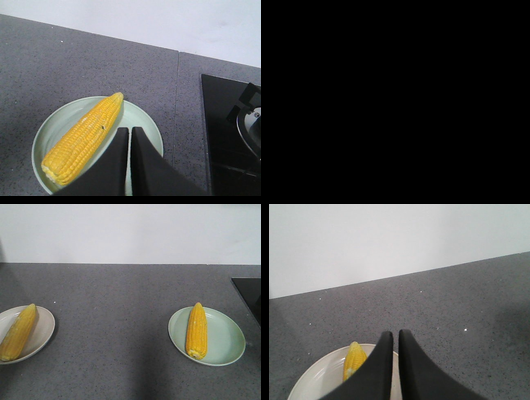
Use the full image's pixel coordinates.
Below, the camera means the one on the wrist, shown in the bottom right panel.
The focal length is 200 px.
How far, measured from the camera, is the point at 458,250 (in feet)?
2.17

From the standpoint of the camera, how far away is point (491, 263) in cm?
63.4

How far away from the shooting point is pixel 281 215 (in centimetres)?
49.0

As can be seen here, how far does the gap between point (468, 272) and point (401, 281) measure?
0.20 m

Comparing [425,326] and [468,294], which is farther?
[468,294]

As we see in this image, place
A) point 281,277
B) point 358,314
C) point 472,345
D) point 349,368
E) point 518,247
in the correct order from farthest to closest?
point 518,247 → point 281,277 → point 358,314 → point 472,345 → point 349,368

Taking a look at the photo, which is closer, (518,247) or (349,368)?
(349,368)

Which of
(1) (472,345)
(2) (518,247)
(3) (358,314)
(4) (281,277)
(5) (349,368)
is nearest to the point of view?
(5) (349,368)

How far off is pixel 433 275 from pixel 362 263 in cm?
22.0

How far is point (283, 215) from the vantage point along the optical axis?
49.1 cm

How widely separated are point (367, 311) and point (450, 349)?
0.22 meters

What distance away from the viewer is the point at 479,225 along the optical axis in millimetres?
633

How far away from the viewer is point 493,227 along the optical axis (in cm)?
64.8

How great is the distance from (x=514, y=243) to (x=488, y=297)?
12.81 inches

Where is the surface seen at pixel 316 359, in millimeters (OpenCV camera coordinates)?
(-155, 129, 399)

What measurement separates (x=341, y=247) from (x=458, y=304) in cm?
34.7

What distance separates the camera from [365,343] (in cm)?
37.5

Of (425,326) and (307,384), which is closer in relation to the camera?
(307,384)

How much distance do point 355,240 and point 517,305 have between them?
0.44 m

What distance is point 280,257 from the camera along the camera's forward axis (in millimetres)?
539

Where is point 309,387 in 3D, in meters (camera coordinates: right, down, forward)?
(-0.137, 0.150, 0.325)

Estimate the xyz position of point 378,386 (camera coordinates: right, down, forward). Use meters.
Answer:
(-0.005, 0.029, 0.064)

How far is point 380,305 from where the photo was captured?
0.51m
